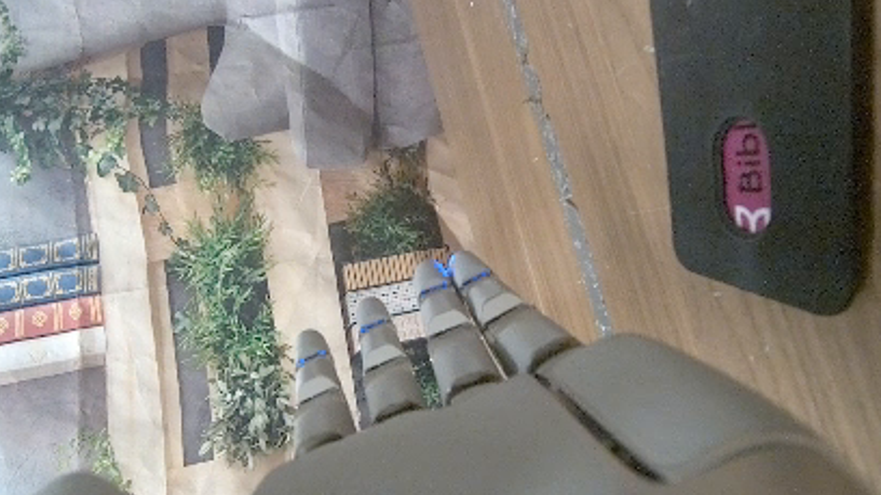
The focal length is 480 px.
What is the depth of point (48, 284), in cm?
52.1
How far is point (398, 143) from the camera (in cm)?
54.0
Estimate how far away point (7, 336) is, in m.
0.52
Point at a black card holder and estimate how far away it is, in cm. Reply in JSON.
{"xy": [767, 98], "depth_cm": 12.2}
